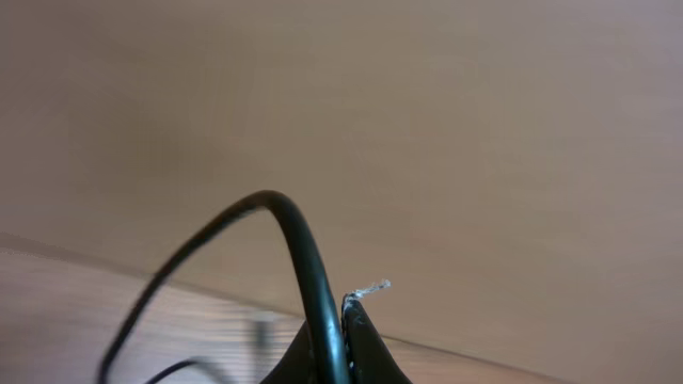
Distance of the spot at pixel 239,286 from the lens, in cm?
That's 36.0 centimeters.
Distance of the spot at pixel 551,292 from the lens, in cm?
That's 33.3 centimeters.
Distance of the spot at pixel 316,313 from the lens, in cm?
That's 6.2 centimeters.
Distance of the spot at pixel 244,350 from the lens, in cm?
That's 33.8 centimeters.
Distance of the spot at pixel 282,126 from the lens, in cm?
That's 19.0 centimeters.
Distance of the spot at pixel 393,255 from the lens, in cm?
That's 28.9 centimeters.
